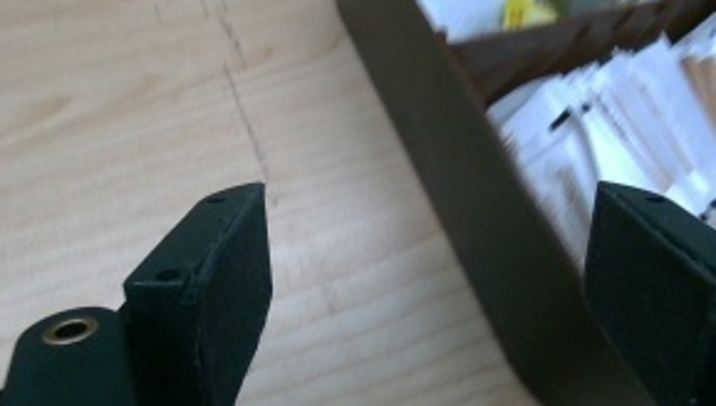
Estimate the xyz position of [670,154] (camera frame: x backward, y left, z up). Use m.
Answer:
(-0.159, -0.095, 0.015)

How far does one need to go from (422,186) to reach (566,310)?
0.287 ft

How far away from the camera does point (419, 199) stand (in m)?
0.20

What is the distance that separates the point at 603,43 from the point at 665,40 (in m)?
0.02

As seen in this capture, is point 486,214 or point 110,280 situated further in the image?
point 110,280

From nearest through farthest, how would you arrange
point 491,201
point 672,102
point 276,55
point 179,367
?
1. point 179,367
2. point 491,201
3. point 672,102
4. point 276,55

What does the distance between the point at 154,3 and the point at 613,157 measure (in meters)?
0.21

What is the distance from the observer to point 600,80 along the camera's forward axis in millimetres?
178

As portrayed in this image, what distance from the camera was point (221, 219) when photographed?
3.59 inches

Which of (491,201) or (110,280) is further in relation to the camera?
(110,280)

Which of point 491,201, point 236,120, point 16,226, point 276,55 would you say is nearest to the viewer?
point 491,201

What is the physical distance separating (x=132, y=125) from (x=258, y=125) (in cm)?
4.8

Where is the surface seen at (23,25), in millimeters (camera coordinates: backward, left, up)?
(-245, 143, 76)

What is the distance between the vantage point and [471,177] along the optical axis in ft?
0.50

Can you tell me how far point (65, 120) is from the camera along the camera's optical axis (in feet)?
0.71

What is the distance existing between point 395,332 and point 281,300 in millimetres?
38

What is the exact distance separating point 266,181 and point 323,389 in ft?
0.26

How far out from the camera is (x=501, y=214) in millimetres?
141

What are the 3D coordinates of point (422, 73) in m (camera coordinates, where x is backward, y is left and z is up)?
(-0.171, -0.021, 0.041)

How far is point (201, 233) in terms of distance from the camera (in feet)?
0.28

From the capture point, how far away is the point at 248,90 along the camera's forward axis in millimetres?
226

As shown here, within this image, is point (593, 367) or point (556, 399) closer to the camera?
point (593, 367)

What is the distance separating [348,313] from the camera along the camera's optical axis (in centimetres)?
17.3
